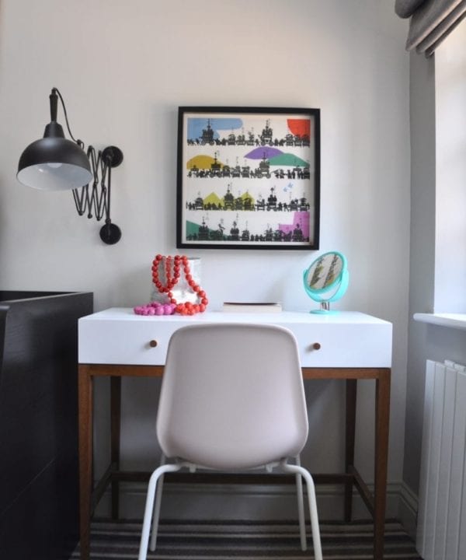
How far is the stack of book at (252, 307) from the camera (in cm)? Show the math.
Edges: (222, 307), (281, 307)
Physical size ≈ 22.4 cm
Size in pixels = 281 − 222 = 59 px
Focal length ≈ 400 px
Distance from the camera = focal length × physical size / size in pixels = 400 × 22.4 / 59 = 151.9 cm
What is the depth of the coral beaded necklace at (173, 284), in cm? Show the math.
Edges: (133, 309), (205, 309)
Physical size ≈ 27.3 cm
Size in pixels = 205 − 133 = 72 px
Distance from the camera = focal length × physical size / size in pixels = 400 × 27.3 / 72 = 151.7 cm
